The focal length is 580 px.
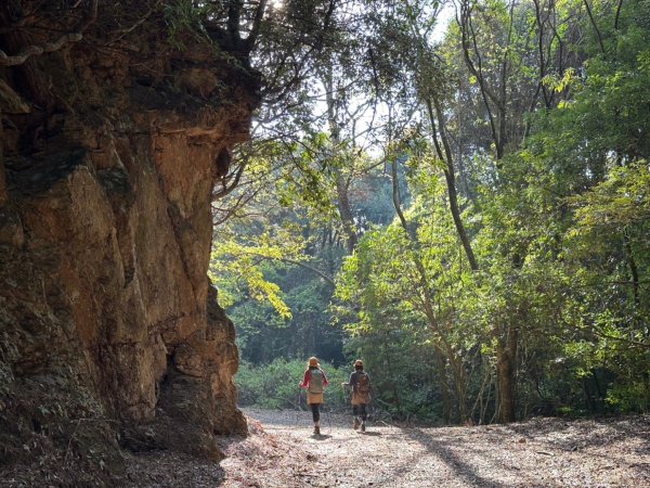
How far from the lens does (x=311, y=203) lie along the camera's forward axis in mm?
11375

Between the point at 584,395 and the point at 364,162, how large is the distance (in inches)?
339

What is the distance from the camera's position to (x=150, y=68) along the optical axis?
25.0 feet

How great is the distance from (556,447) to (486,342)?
189 inches

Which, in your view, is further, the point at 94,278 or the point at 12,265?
the point at 94,278

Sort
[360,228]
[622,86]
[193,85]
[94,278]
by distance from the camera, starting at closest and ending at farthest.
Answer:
[94,278]
[193,85]
[622,86]
[360,228]

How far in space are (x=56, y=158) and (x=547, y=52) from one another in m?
16.5

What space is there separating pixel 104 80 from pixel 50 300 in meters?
3.17

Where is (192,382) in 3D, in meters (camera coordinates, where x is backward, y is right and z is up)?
(-7.96, -1.83, -1.91)

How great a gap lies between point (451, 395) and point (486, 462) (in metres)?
10.9

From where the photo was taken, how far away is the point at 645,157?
11.3 metres

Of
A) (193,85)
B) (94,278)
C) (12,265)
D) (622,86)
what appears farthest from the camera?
(622,86)

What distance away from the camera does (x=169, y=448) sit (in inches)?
254

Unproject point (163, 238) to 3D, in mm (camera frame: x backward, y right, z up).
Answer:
(-7961, -2237, 82)

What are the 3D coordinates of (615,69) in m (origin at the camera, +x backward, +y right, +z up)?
(-12.06, 6.09, 3.64)

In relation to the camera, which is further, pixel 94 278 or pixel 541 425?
pixel 541 425

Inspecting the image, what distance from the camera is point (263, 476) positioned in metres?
7.11

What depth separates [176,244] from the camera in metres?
8.43

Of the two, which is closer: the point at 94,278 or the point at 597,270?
the point at 94,278

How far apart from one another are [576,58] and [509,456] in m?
15.0

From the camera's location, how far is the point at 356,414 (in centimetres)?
1465

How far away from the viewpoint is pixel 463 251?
16.9 m

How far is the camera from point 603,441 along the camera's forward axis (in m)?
9.54
